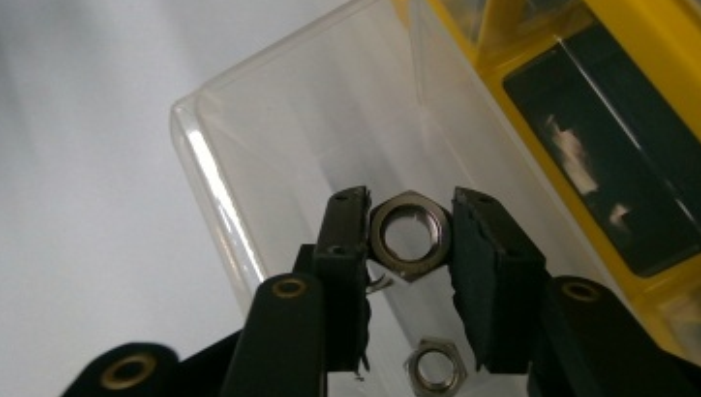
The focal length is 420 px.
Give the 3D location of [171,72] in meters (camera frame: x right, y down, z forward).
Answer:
(-0.103, -0.072, 0.244)

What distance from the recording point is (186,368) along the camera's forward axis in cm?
6.2

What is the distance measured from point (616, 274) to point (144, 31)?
28.0 cm

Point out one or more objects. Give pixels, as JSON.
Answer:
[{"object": "clear drawer", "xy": [250, 152]}]

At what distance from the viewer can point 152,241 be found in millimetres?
222

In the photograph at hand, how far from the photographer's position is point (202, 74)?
0.240m

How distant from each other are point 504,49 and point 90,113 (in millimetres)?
229

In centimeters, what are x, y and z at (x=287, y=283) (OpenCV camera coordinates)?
(-1.0, 1.4, 7.1)

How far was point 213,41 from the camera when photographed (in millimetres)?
244

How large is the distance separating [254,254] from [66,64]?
23.4cm

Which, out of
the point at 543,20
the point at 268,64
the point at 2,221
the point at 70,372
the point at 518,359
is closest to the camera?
the point at 518,359

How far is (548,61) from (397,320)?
13.6cm

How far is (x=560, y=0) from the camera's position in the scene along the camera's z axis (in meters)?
0.163

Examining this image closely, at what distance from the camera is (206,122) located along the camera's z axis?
0.375ft

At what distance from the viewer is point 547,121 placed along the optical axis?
181mm

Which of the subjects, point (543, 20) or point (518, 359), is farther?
point (543, 20)

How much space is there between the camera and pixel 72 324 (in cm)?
22.0

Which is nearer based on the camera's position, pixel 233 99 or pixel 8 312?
pixel 233 99
